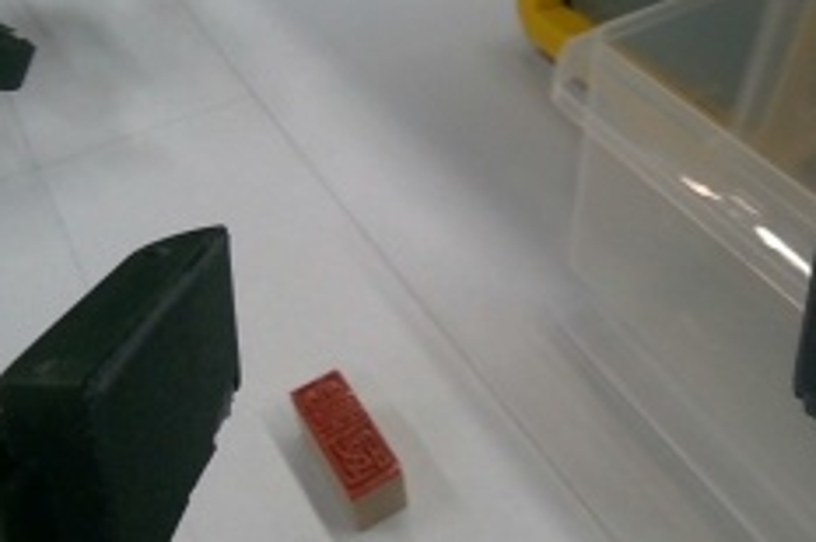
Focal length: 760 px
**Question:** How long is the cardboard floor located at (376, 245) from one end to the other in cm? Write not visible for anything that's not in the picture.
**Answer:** not visible

